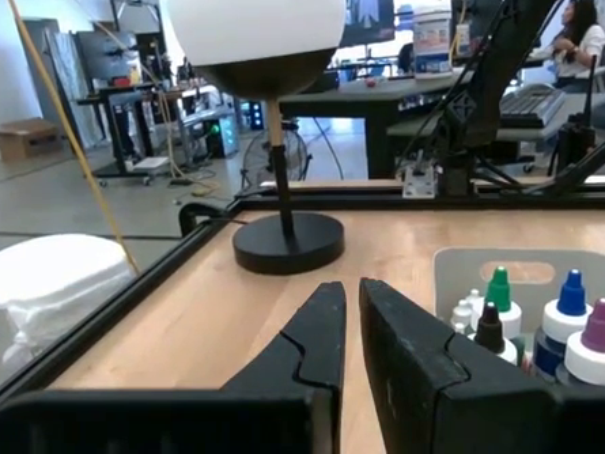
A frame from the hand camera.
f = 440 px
Input: Lateral shift needed to align the end effector with the bottle at x=567, y=310, in meters?
Output: 0.140 m right
Input: Lateral shift needed to align the end effector with the white cap at x=597, y=367, in meters?
Output: 0.136 m right
Input: Distance the end effector must still advance to draw even with the white cap at x=597, y=367, in meters?
Output: 0.084 m
